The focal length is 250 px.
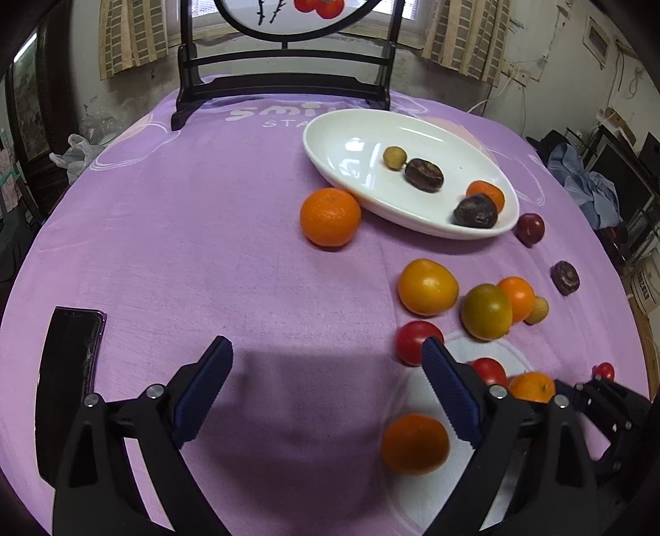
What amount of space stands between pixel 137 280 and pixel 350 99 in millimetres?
437

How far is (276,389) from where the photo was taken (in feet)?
0.43

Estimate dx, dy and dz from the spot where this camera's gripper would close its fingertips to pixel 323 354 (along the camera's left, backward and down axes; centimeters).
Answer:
(0.1, -1.6, 1.5)

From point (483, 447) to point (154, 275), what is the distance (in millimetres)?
211

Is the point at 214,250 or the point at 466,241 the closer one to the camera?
the point at 214,250

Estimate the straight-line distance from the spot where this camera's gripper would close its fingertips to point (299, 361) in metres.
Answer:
0.03

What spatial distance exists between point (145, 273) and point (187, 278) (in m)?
0.04

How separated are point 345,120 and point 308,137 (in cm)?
9.3

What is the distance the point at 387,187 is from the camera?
0.24 meters

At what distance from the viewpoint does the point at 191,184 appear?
221mm

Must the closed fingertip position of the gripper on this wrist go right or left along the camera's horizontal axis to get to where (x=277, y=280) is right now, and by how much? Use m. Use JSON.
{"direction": "left", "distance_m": 0.033}

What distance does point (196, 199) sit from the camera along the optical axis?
209 millimetres

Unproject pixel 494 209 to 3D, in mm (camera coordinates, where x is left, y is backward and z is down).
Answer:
(-151, -186, -55)

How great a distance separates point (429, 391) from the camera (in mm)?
137

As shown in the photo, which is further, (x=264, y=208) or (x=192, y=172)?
(x=192, y=172)

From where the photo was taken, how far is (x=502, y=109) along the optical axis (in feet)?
2.64

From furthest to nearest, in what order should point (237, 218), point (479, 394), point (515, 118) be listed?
point (515, 118), point (237, 218), point (479, 394)

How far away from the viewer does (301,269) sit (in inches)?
7.06

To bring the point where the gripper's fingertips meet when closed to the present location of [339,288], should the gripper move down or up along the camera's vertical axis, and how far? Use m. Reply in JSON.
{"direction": "up", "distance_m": 0.023}

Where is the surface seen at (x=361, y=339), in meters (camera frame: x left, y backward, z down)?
(-0.022, -0.155, 0.043)

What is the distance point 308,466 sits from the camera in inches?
4.24

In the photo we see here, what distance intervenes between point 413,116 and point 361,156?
0.701 ft

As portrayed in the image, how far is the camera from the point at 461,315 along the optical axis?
0.16 metres

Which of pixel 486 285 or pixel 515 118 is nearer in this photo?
pixel 486 285

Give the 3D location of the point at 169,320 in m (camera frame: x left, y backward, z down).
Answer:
(0.105, -0.145, 0.033)

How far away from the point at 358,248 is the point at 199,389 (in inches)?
5.97

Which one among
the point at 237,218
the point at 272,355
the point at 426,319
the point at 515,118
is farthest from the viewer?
the point at 515,118
